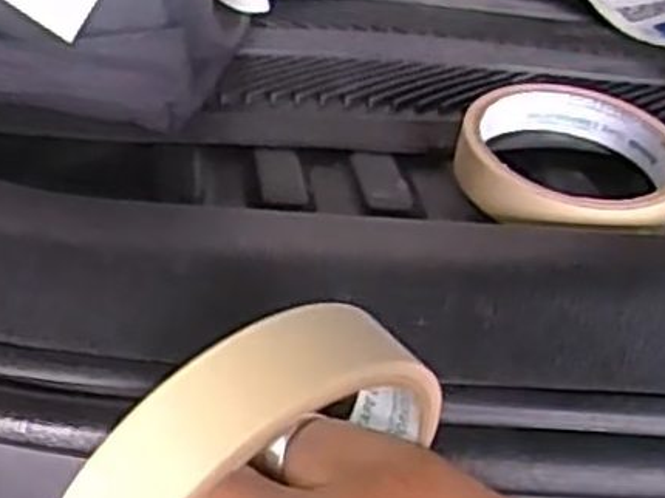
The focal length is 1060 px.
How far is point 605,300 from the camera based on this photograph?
0.304 meters

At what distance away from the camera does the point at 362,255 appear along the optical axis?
1.012ft

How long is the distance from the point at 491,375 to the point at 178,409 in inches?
5.15

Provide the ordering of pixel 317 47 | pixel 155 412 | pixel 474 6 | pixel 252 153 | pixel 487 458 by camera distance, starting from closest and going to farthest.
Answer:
pixel 155 412, pixel 487 458, pixel 252 153, pixel 317 47, pixel 474 6

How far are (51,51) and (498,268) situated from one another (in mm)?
192

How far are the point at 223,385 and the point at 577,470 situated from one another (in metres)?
0.134

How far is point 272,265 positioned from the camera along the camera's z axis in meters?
0.300

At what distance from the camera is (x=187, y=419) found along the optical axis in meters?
0.175

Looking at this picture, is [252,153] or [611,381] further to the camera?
[252,153]

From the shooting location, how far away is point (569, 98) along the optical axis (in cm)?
44.9

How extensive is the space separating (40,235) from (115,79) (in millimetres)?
130

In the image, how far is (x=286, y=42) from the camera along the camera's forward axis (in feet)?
1.785

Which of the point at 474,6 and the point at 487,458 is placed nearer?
the point at 487,458

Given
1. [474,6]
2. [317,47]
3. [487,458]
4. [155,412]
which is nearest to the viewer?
[155,412]

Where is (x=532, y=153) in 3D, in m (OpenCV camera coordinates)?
(0.085, -0.040, 0.453)

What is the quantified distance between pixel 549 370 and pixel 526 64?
0.989ft

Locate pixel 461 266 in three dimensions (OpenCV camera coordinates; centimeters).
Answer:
(3.8, 0.5, 30.8)

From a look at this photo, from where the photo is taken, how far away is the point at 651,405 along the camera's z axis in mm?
291

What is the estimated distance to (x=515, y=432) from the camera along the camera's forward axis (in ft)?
0.923

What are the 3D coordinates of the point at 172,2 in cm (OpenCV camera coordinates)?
(-6.1, -9.4, 41.0)

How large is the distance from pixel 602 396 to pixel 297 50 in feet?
0.970

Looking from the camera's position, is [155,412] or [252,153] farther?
[252,153]

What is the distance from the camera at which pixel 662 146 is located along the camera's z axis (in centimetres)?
43.0
